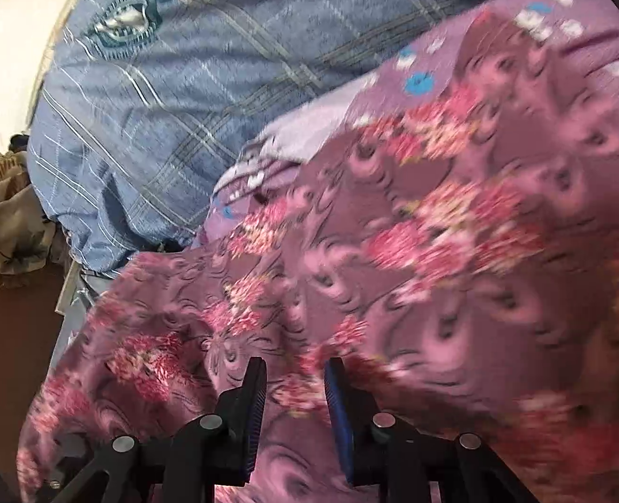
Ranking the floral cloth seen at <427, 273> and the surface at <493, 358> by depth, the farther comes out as the floral cloth seen at <427, 273>.
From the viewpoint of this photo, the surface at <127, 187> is 15.4 in away.
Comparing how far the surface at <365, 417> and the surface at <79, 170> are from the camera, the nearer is the surface at <365, 417>.
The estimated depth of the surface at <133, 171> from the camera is 14.6 in.
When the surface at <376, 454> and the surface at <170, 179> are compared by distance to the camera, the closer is the surface at <376, 454>.
